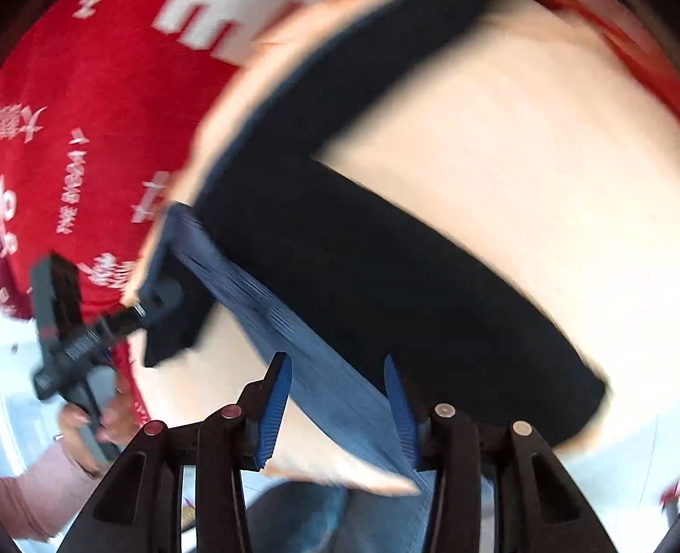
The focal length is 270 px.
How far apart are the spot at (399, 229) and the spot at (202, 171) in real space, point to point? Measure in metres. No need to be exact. 0.30 m
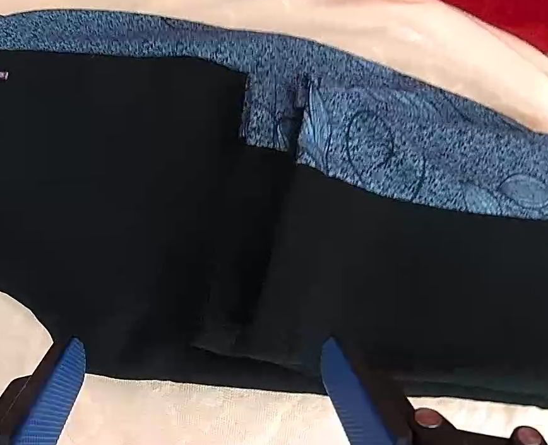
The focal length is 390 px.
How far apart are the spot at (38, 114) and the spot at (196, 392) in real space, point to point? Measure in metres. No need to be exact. 0.19 m
